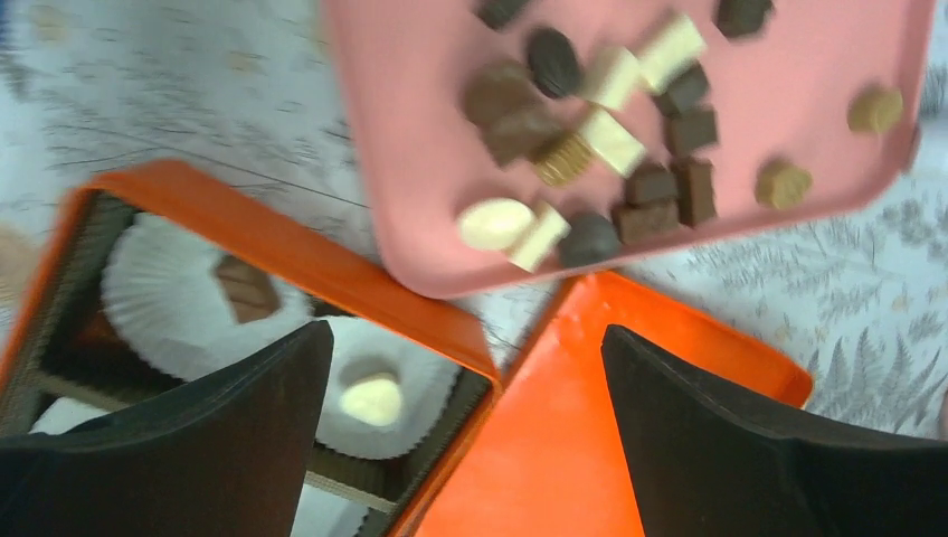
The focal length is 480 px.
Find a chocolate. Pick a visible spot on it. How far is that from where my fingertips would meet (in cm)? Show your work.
Where the fingertips would meet: at (469, 334), depth ≈ 14.9 cm
Chocolate: at (551, 55), depth ≈ 22.5 cm
Ahead = object depth - fingertip depth = 22.5 - 14.9 = 7.6 cm
Right of the fingertips ≈ 3.7 cm
Down from the fingertips ≈ -12.1 cm
Distance = √(ahead² + right² + down²) = √(7.6² + 3.7² + (-12.1)²) = 14.8 cm
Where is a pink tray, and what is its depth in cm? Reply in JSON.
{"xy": [788, 77], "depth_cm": 26.0}
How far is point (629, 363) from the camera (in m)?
0.126
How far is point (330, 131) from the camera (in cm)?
23.9
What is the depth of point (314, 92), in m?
0.232
